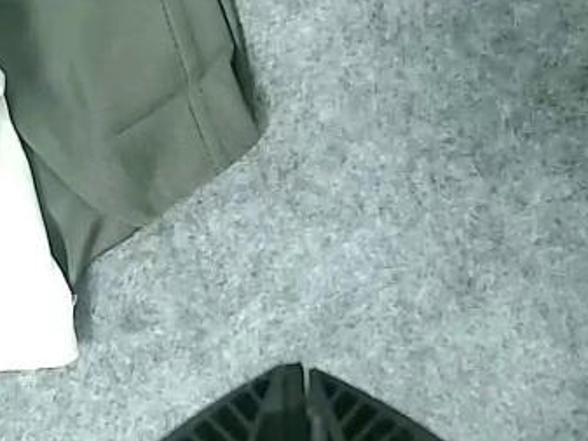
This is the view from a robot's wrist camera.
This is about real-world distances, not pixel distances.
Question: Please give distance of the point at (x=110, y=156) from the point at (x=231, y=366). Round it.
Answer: 7 cm

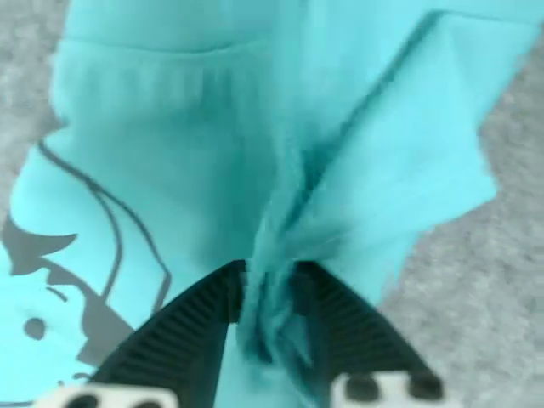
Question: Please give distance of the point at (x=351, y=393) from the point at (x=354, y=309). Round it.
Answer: 3 cm

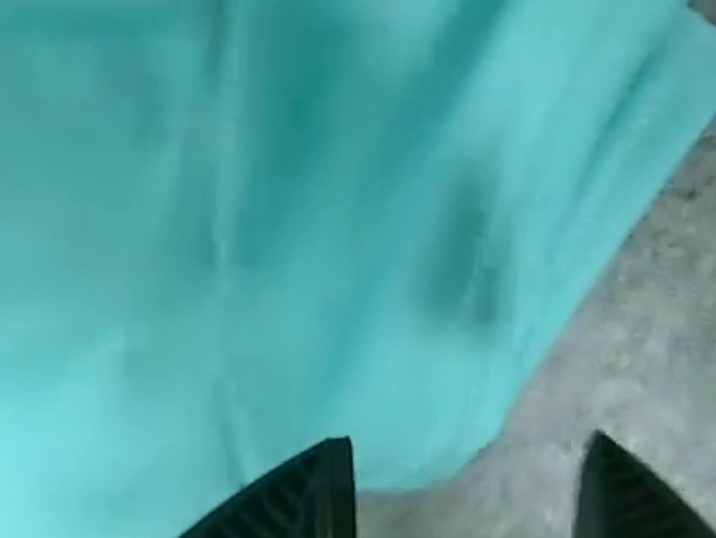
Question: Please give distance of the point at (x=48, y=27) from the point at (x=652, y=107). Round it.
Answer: 10 cm

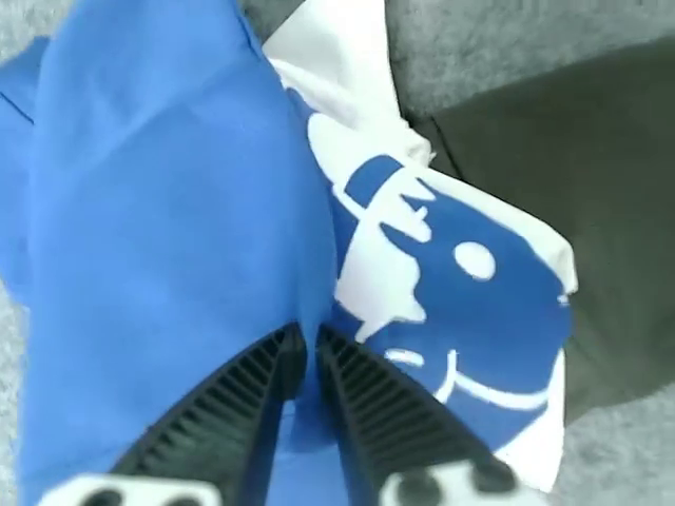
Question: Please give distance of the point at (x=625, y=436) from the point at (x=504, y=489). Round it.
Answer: 15 cm

